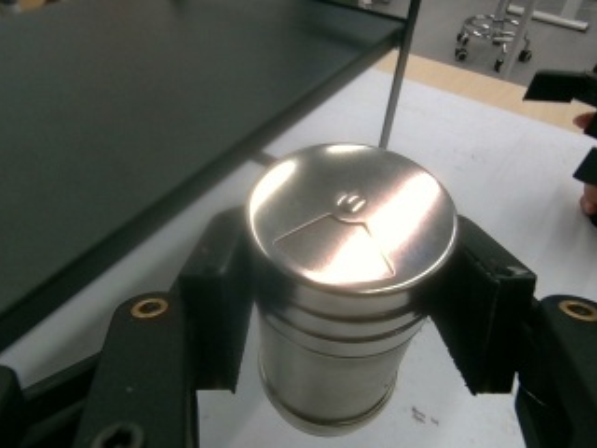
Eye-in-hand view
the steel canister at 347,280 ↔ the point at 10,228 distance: 11.9 centimetres
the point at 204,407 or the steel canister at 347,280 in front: the steel canister at 347,280
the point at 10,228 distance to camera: 12.7 centimetres
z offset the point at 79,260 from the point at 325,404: 3.2 centimetres
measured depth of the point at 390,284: 6.0 centimetres
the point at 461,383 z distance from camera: 24.5 centimetres
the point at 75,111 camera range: 17.5 centimetres
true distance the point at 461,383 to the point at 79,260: 22.4 centimetres
